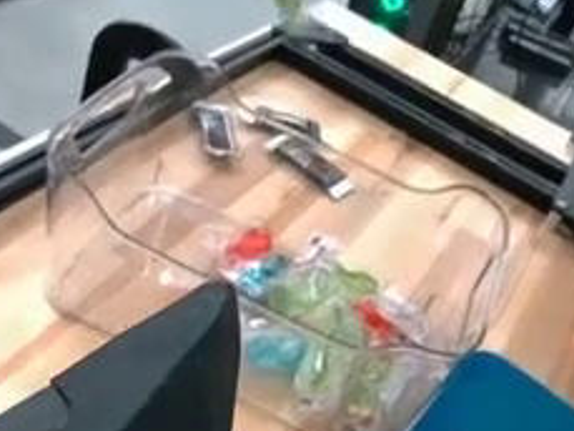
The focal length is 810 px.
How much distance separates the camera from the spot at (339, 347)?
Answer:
51.0 cm
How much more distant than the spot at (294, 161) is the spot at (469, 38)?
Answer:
202.1 cm
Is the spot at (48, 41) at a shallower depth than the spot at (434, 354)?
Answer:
nope
